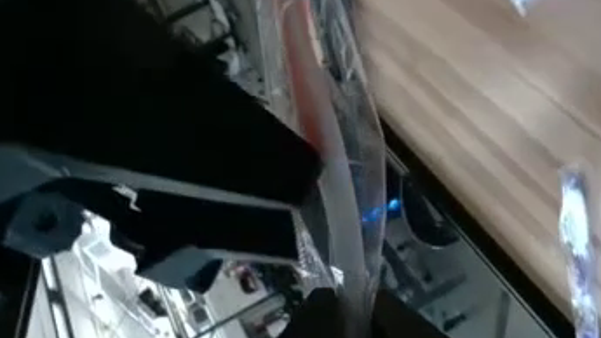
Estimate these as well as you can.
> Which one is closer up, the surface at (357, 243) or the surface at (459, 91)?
surface at (357, 243)
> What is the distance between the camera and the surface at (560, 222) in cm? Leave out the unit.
45.3
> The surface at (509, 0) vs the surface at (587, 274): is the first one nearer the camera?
Yes
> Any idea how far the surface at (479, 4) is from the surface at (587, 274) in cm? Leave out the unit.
23.3
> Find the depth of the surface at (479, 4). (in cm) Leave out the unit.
41.1
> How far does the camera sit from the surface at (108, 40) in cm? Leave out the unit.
11.8
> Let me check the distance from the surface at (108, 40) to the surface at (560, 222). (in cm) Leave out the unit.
42.4
